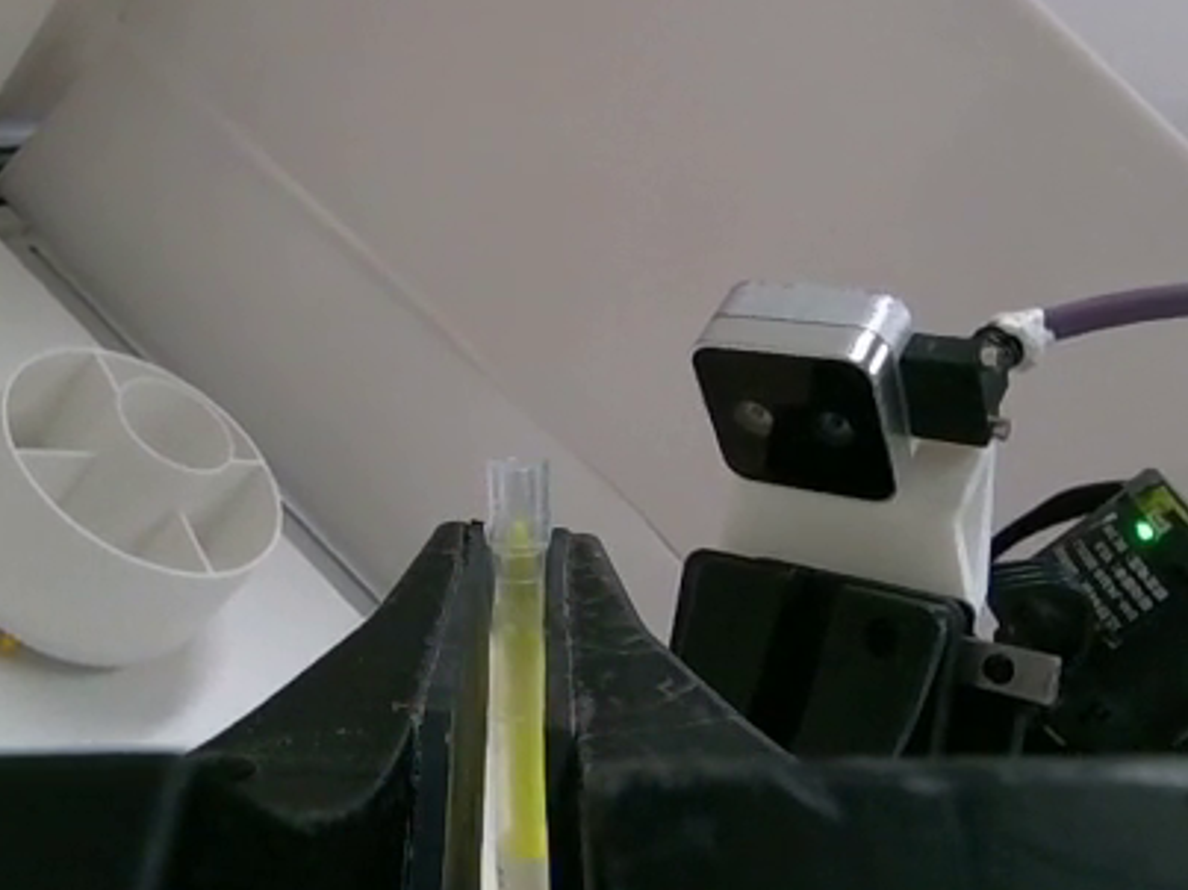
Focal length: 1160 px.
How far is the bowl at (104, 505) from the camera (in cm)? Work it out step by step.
True span ≈ 14.5 cm
Opposite edges: (4, 635), (197, 393)
Apparent span = √((197 − 4)² + (635 − 393)²) = 310 px
Distance from the camera = focal length × true span / apparent span = 1160 × 14.5 / 310 = 54.3 cm
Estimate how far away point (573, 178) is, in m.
0.739
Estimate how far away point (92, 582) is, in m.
0.515
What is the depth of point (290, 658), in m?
0.682
